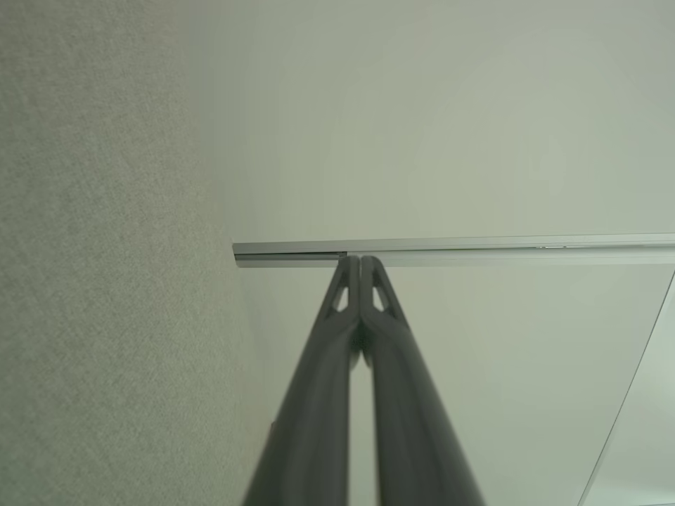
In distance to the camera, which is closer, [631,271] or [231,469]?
[231,469]

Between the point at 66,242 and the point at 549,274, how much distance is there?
0.816m

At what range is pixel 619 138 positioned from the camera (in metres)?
0.590

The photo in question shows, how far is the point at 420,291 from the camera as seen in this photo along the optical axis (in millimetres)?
781

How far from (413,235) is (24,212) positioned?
0.632 m

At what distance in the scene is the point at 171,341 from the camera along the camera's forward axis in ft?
0.900

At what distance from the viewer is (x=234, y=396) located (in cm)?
38.6

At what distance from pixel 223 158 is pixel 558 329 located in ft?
2.760

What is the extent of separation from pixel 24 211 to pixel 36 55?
0.250 ft

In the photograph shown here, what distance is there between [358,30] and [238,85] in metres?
0.234

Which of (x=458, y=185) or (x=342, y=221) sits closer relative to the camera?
(x=458, y=185)

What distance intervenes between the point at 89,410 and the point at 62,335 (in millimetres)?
47

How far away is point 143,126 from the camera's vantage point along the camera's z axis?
0.252 metres

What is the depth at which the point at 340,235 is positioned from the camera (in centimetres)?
73.9

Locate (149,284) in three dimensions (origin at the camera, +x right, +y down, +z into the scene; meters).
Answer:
(-0.129, 0.022, 0.250)

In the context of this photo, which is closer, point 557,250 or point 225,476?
point 225,476

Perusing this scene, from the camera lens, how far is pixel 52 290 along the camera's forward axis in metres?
0.178

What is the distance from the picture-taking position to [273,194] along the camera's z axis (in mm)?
714

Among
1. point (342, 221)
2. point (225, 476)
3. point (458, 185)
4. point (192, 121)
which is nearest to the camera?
point (192, 121)

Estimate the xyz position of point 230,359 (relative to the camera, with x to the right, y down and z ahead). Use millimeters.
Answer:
(-113, 114, 383)

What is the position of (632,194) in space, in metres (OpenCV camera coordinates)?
(0.590, -0.117, 0.629)

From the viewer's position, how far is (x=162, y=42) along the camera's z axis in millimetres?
278

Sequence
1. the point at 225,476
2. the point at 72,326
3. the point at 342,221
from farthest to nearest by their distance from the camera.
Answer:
the point at 342,221 → the point at 225,476 → the point at 72,326
